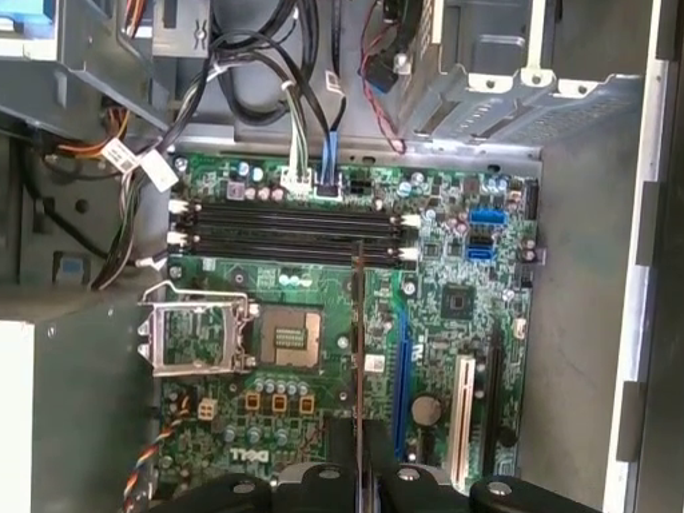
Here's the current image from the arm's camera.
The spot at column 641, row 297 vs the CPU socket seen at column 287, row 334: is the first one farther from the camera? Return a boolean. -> False
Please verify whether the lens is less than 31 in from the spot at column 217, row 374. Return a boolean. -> True
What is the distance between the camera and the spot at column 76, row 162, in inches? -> The depth is 14.1 in.
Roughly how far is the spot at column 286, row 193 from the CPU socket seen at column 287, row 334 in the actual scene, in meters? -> That's roughly 0.095 m.
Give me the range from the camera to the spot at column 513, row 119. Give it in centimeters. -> Looks like 28.3 cm.
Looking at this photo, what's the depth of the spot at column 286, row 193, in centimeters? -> The spot at column 286, row 193 sits about 35.0 cm away.
